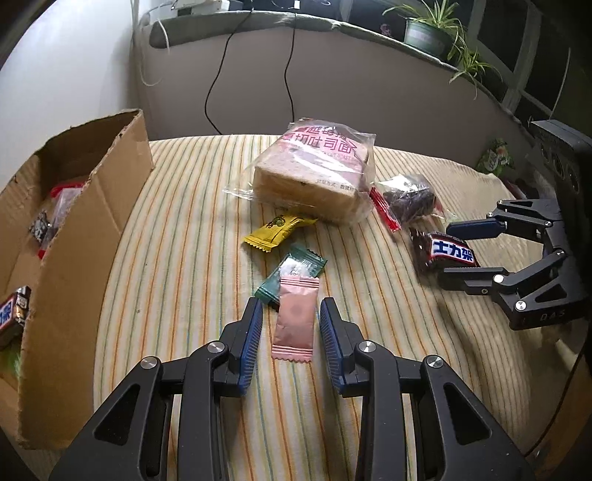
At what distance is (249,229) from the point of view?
0.158m

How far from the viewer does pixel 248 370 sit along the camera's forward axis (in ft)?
0.240

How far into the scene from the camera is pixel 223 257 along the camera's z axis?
0.141 metres

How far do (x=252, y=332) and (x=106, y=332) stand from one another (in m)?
0.095

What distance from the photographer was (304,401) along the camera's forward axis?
0.310 feet

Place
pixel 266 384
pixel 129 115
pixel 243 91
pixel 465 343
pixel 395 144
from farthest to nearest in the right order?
pixel 395 144
pixel 243 91
pixel 129 115
pixel 465 343
pixel 266 384

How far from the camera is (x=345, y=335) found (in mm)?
86

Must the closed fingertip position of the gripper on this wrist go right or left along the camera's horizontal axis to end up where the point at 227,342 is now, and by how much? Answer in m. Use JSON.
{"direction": "left", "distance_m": 0.025}

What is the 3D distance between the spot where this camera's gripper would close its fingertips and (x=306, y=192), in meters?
0.076

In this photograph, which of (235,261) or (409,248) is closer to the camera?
(235,261)

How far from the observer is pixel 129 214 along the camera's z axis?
14.7 centimetres

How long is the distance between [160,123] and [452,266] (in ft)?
2.076

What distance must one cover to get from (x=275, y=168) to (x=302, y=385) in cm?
13.8

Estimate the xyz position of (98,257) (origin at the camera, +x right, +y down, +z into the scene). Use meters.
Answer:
(-0.117, 0.007, 0.101)

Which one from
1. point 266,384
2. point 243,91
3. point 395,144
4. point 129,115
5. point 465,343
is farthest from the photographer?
point 395,144

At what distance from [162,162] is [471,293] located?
289 millimetres

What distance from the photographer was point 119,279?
0.384 feet

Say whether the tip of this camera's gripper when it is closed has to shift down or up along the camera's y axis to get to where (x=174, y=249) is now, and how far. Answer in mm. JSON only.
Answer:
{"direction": "up", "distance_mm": 32}

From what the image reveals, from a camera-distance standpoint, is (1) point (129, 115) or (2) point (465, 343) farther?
(1) point (129, 115)

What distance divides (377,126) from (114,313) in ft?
2.204

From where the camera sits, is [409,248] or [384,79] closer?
[409,248]

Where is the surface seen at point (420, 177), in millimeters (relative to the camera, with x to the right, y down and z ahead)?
(129, -68, 195)

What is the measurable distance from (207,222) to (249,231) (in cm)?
3.2

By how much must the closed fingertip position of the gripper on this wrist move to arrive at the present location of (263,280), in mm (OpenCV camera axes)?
(-17, -13, 5)

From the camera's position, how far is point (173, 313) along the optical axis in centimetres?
11.3

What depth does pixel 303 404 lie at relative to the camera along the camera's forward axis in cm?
9.3

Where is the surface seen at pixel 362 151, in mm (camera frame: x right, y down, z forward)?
(63, -84, 185)
